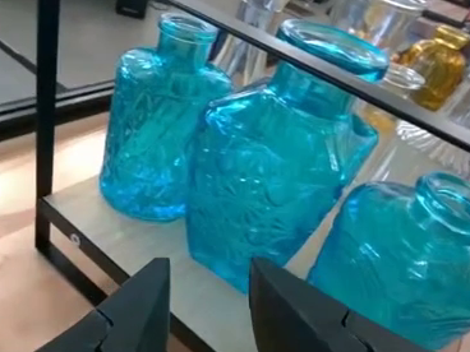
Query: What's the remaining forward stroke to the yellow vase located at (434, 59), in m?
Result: Roughly 0.31 m.
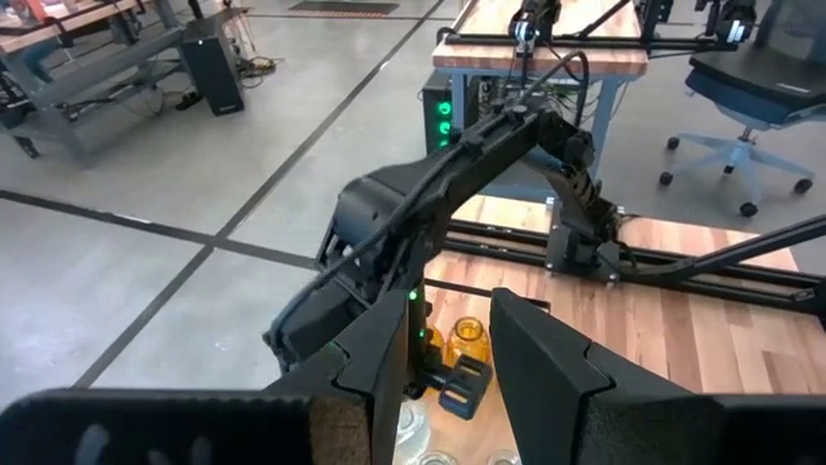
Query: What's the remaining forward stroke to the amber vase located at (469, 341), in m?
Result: Roughly 0.35 m.
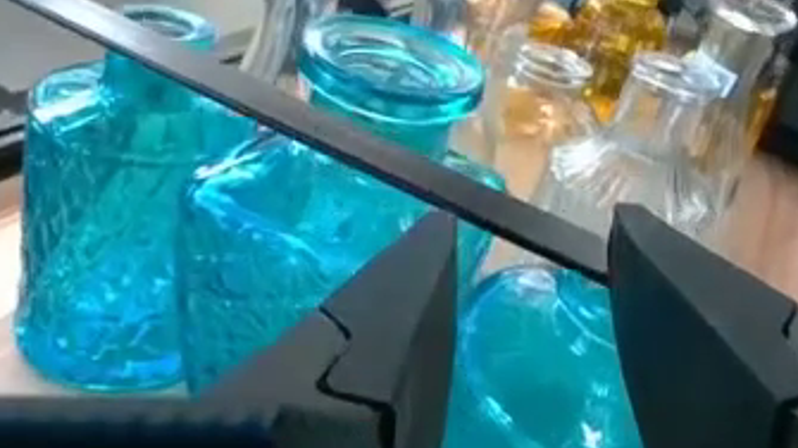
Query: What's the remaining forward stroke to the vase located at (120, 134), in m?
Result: Roughly 0.10 m.
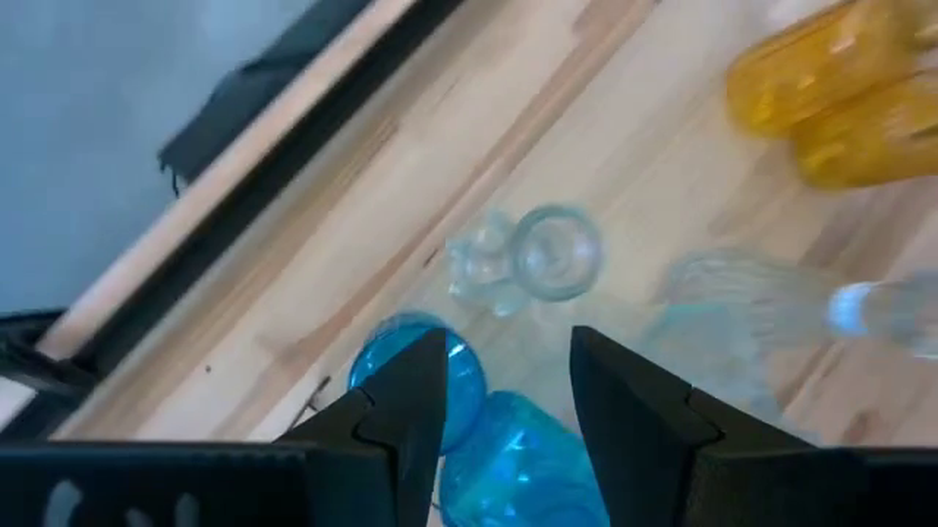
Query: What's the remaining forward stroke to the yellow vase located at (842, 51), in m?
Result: Roughly 0.18 m.
